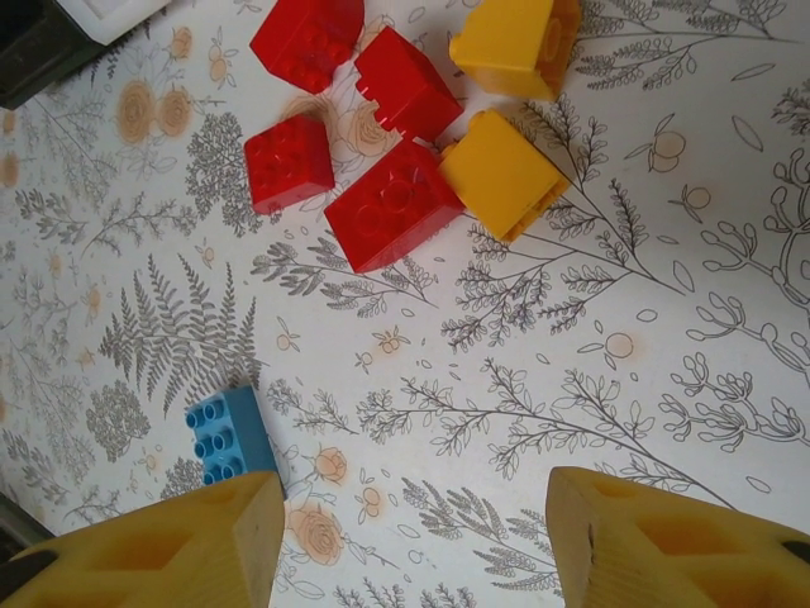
Suppose a pointer is wrongly resting on the blue brick located at [232, 446] instead of the yellow lego located at [496, 171]. To fix it, should it slide left or right in the picture? right
To push the blue brick located at [232, 446] toward the yellow lego located at [496, 171], which side of the blue brick located at [232, 446] does my hand go on, right or left, from the camera's view? left
